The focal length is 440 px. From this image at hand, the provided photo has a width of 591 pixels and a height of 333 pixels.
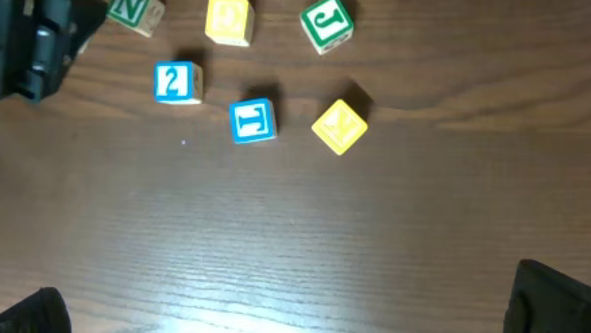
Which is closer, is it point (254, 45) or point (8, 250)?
point (254, 45)

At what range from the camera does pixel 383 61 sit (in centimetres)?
34.7

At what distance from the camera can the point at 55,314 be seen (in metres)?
0.091

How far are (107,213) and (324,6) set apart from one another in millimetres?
248

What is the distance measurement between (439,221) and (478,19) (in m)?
0.160

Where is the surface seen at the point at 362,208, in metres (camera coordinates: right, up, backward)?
(0.053, -0.033, -0.355)

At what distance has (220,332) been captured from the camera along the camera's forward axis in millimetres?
370

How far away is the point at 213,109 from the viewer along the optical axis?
1.177 feet

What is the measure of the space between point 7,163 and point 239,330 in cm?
25.2

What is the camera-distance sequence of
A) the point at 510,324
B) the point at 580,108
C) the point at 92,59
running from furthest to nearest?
the point at 92,59
the point at 580,108
the point at 510,324

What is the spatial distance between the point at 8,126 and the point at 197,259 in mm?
206

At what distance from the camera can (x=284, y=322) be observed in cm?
36.6

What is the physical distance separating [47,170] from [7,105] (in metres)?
0.069

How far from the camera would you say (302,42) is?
0.350m

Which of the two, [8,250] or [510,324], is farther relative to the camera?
[8,250]

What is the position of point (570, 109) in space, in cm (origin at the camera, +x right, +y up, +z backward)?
(20.9, 4.3, -34.0)

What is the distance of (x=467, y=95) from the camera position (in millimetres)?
344

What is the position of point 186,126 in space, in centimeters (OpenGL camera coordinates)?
(-9.1, 3.4, -36.1)

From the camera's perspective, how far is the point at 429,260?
0.354 m

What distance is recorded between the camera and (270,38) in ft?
1.154

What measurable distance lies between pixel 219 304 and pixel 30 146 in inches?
8.49

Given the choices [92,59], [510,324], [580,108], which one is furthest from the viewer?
[92,59]
